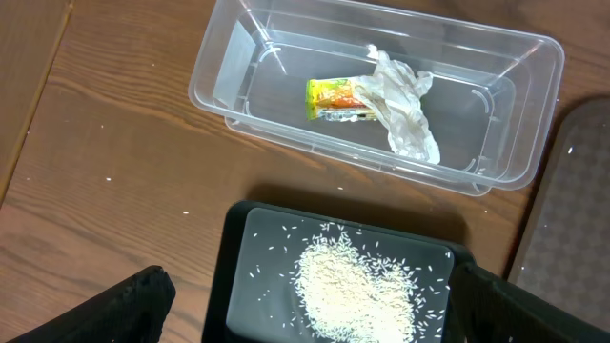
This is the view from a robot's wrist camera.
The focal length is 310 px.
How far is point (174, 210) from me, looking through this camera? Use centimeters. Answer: 41.4 centimeters.
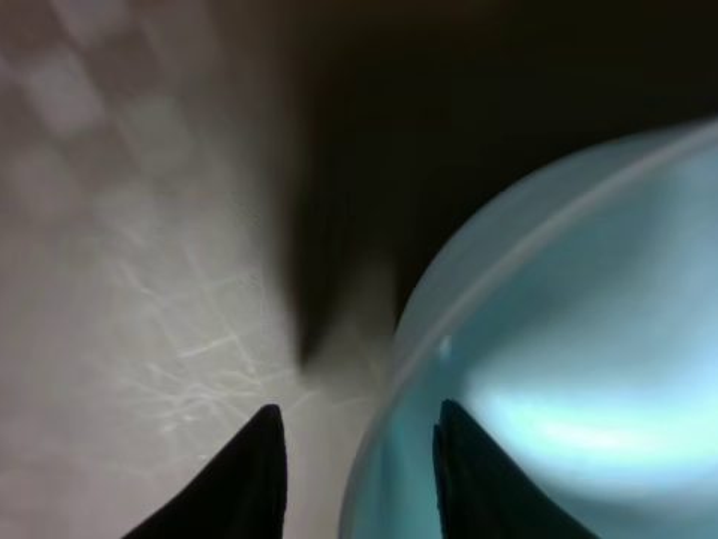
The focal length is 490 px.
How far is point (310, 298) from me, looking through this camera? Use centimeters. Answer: 10.7 centimeters.
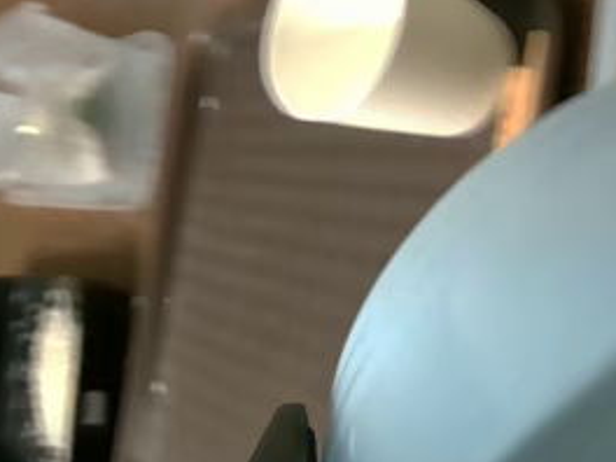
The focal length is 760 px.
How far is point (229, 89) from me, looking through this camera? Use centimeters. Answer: 49.7 centimeters.
